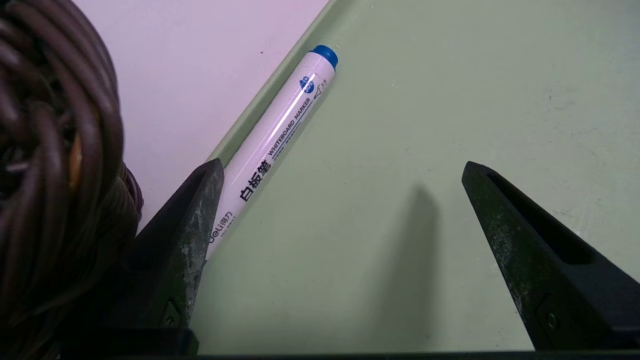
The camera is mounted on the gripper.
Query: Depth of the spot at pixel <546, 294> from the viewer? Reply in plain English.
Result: The distance from the camera to the spot at pixel <546, 294> is 0.077 meters.
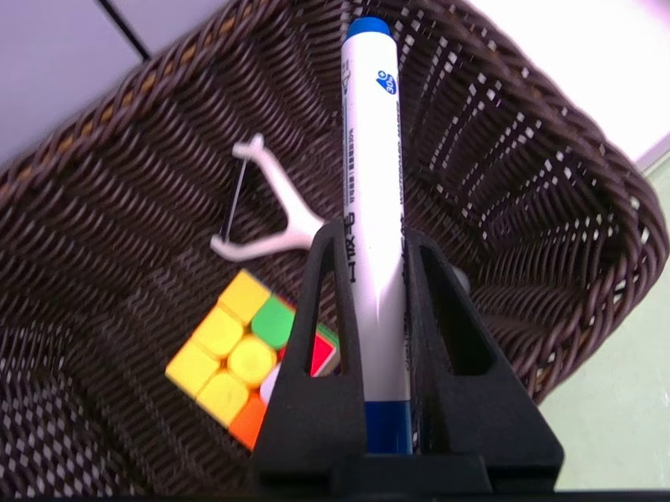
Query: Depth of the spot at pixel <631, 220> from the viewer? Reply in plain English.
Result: The distance from the camera to the spot at pixel <631, 220> is 0.164 meters.
